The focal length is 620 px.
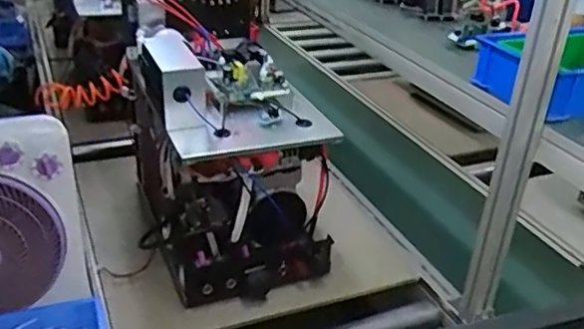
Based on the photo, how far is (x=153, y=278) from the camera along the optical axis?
3.808ft

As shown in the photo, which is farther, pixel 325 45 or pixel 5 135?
pixel 325 45

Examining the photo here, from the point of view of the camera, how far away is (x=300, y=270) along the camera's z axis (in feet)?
3.897

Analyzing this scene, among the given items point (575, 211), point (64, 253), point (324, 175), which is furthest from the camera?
point (575, 211)

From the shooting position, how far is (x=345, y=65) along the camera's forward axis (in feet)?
8.576

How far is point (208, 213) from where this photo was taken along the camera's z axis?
47.16 inches

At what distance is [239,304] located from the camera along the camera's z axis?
3.755ft

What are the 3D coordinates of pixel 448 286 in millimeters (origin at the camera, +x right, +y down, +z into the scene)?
(321, 250, 1261)

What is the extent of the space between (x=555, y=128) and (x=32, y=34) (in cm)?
218.8

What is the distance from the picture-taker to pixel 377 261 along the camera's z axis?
4.032ft

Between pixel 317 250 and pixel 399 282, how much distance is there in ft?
0.607

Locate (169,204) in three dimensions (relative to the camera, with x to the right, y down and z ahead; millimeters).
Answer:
(-251, 83, 1268)

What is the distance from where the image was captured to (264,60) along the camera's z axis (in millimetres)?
1285

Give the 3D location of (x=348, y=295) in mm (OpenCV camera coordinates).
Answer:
(111, 258, 1214)

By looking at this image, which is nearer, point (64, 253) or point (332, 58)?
point (64, 253)

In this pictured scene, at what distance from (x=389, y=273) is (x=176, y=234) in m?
0.432

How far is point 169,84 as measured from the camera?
1037 mm

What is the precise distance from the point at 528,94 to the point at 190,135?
561 millimetres

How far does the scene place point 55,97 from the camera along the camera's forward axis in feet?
5.421

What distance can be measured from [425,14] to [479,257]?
730 millimetres

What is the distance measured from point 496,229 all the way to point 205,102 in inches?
21.72

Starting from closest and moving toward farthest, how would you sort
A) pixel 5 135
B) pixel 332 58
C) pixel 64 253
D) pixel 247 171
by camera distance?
pixel 5 135 < pixel 64 253 < pixel 247 171 < pixel 332 58

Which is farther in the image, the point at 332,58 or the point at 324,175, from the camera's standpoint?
the point at 332,58
